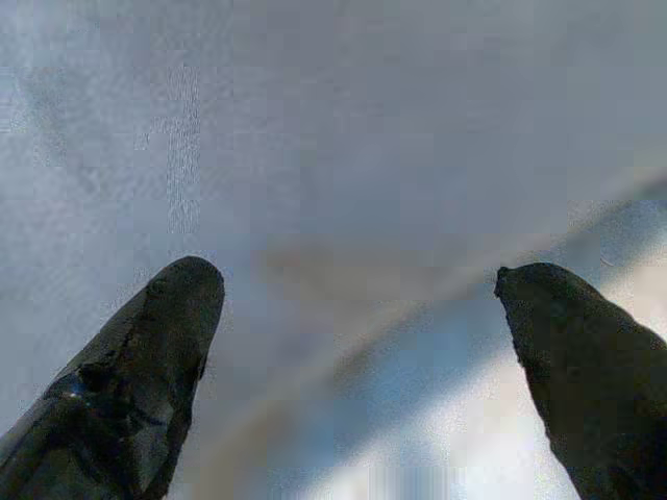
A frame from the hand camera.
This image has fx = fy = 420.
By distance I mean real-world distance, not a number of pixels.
the point at (128,317) distance from the point at (585,334)	8.0cm.
the point at (585,334) depth (from camera)	7.4cm.
far object the point at (200,282) vs the point at (158,349)	The point at (200,282).
sensor-to-point at (59,438) distance	5.5cm.
